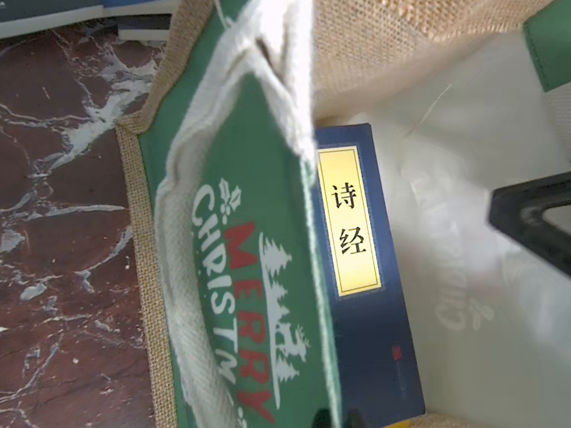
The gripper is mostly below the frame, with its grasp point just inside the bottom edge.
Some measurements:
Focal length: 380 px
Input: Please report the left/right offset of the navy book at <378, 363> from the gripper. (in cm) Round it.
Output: 3 centimetres to the right.
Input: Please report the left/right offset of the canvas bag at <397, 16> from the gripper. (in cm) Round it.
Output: 2 centimetres to the right.
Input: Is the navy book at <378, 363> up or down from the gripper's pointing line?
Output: Down.
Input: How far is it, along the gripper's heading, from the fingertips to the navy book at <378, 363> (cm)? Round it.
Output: 11 centimetres.
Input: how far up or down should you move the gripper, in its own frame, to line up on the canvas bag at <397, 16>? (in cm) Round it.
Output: 8 centimetres up.
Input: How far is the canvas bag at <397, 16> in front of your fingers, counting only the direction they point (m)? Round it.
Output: 0.10 metres.
